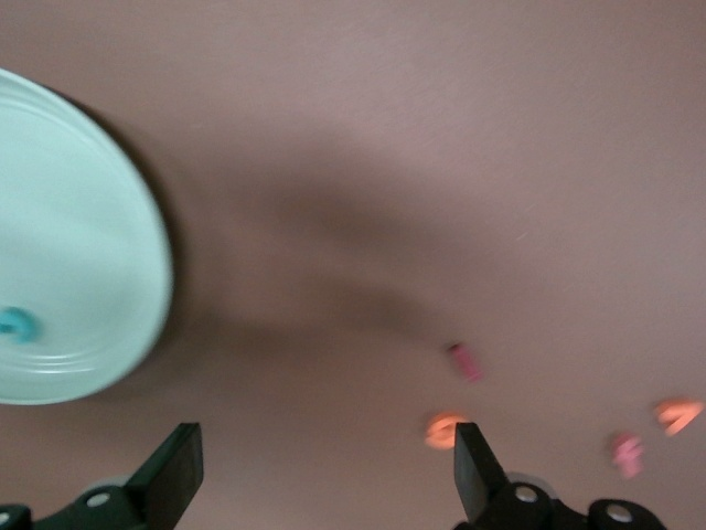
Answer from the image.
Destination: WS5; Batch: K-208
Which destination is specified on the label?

WS5

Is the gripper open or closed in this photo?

The gripper is open.

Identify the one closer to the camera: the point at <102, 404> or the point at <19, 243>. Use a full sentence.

Between the point at <102, 404> and the point at <19, 243>, the lens is nearest to the point at <19, 243>.

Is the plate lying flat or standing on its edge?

The plate is lying flat.

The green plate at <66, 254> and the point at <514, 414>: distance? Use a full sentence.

The real-world distance between the green plate at <66, 254> and the point at <514, 414> is approximately 31.3 cm.

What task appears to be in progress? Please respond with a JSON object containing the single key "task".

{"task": "sorting small colourful pieces, possibly by placing them on the plate"}

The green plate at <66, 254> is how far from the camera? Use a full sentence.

In this image, the depth of the green plate at <66, 254> is roughly 25.8 cm.

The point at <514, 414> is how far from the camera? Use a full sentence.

From the lens, the point at <514, 414> is about 30.2 cm away.

